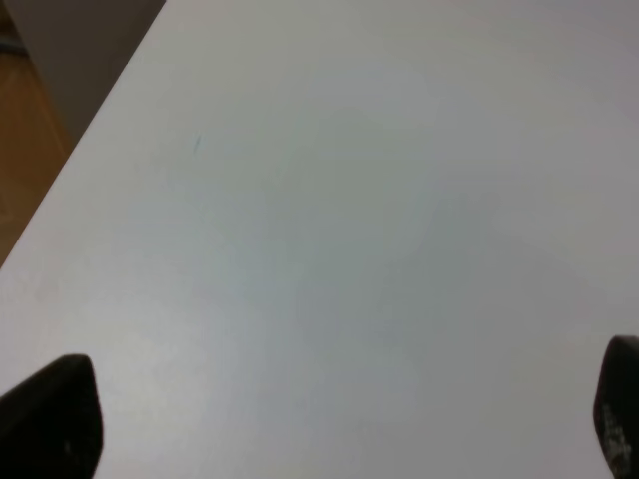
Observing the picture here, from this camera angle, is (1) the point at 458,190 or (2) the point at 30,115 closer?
(1) the point at 458,190

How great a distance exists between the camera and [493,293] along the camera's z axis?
400mm

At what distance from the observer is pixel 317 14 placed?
0.531m

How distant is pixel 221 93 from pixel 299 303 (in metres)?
0.190

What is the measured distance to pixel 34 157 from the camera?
145.6 cm

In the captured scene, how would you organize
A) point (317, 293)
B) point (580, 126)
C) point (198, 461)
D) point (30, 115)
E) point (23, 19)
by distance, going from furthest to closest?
point (30, 115) > point (23, 19) > point (580, 126) > point (317, 293) > point (198, 461)

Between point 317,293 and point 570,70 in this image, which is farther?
point 570,70

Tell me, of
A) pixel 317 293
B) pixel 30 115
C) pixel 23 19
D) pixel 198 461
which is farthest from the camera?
pixel 30 115

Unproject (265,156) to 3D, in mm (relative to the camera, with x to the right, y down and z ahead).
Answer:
(-39, -59, 447)

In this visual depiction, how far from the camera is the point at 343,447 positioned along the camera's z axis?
344 mm

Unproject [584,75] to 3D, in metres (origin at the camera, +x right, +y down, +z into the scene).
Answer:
(0.221, -0.134, 0.510)

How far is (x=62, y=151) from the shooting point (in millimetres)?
1467

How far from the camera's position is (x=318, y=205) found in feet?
1.404

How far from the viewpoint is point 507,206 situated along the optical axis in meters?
0.437

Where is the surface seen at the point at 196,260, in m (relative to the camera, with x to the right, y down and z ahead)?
(-0.080, 0.016, 0.400)

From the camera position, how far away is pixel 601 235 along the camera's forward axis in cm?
42.9

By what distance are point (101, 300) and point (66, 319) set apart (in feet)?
0.074

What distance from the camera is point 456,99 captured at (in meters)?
0.488

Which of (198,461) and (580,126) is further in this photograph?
(580,126)

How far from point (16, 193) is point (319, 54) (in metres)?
1.132

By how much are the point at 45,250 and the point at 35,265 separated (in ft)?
0.039

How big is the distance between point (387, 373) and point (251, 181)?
0.546ft

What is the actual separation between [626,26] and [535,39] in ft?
0.295
